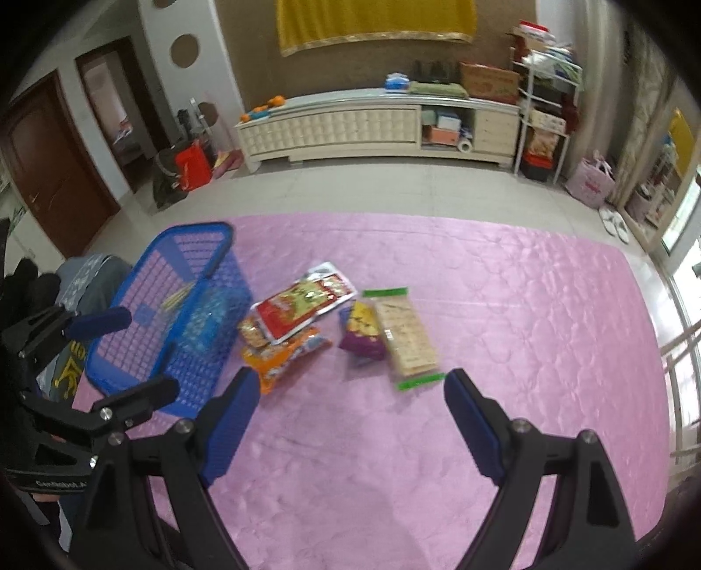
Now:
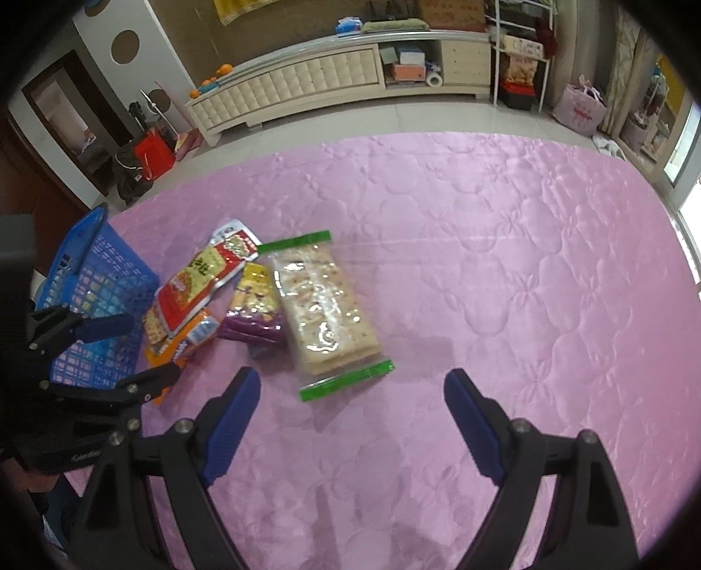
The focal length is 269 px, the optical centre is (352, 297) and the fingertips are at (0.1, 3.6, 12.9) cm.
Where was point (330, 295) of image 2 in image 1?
[412, 330]
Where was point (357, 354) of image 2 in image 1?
[427, 366]
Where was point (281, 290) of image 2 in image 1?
[383, 323]
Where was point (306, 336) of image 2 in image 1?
[400, 353]
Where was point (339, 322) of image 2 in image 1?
[417, 346]
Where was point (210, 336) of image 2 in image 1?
[317, 347]
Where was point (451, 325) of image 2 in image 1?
[478, 355]
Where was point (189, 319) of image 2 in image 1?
[294, 333]
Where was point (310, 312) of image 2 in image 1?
[401, 339]
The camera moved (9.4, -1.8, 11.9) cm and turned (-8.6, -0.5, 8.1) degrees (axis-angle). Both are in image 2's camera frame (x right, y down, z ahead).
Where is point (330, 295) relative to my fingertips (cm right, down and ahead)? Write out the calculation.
Match in image 1: (412, 330)
Lens distortion: small
With the camera's turn undone = (412, 330) rotated by (8.6, 0.5, -8.1) degrees = (415, 281)
Shift in x = 415 - 330 = 85 px
Pixels from centre = 415 - 352 = 63 px
Depth = (focal length * move right - pixels from centre * move ahead) / shift = (269 * 9.4 - 63 * 11.9) / 85 = (2528.6 - 749.7) / 85 = 1778.9 / 85 = 20.9 cm
Right of the camera = (x - centre x) * depth / focal length = (330 - 352) * 20.9 / 269 = -1.7 cm
Down from the camera = (y - centre y) * depth / focal length = (295 - 297) * 20.9 / 269 = -0.2 cm
Offset = (right, down, depth) - fingertips = (-1.7, -0.2, 20.9) - (0.1, 3.6, 12.9) = (-1.8, -3.8, 8.0) cm
Would closing now pinch that exact spot? no
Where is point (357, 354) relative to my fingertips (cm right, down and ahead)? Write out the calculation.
Match in image 1: (427, 366)
Lens distortion: too large to triangulate
Depth by eye ~ 18.4 cm
Right of the camera = (x - centre x) * depth / focal length = (357 - 352) * 18.4 / 269 = 0.3 cm
Down from the camera = (y - centre y) * depth / focal length = (354 - 297) * 18.4 / 269 = 3.9 cm
Offset = (right, down, depth) - fingertips = (0.3, 3.9, 18.4) - (0.1, 3.6, 12.9) = (0.2, 0.3, 5.5) cm
Would closing now pinch that exact spot? no
